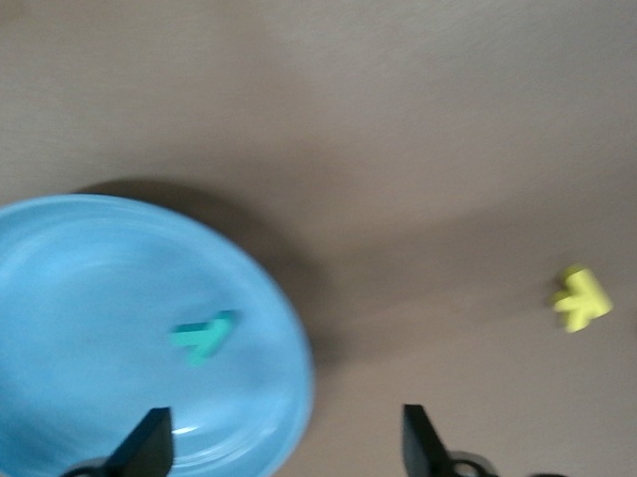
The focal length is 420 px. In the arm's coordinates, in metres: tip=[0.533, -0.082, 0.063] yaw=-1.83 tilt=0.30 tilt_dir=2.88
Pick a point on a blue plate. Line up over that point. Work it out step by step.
Blue plate: at (98, 352)
Spot straight below the gripper: (294, 343)
Gap right in the image ≈ -0.110 m
Gap up in the image ≈ -0.012 m
Image right, in the arm's axes = (cos(yaw), sin(yaw)) = (cos(-1.83), sin(-1.83)) = (-0.256, -0.967)
Image up, in the arm's axes = (-sin(yaw), cos(yaw)) = (0.967, -0.256)
Move = gap right × image right + gap up × image up = -0.110 × (-0.256, -0.967) + (-0.012) × (0.967, -0.256) = (0.017, 0.109) m
Target = tip + move = (0.533, -0.082) + (0.017, 0.109) = (0.550, 0.027) m
Distance to move = √(0.017² + 0.109²) = 0.110 m
Lined up before moving (within 0.02 m)? 0.110 ≥ 0.02, so no
